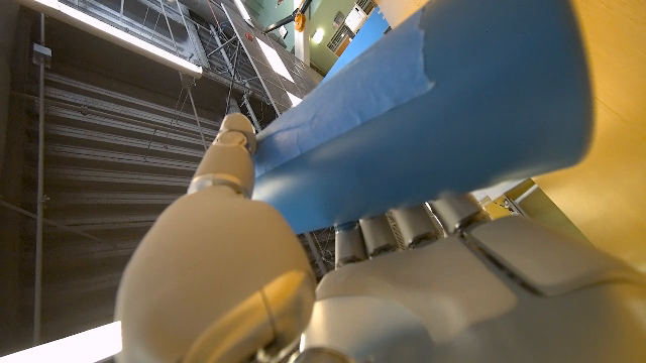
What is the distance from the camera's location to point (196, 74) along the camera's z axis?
290.3cm

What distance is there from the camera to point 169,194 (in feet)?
10.56

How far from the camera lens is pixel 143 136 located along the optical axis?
3.39 meters

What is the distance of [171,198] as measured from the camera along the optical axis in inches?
126.55
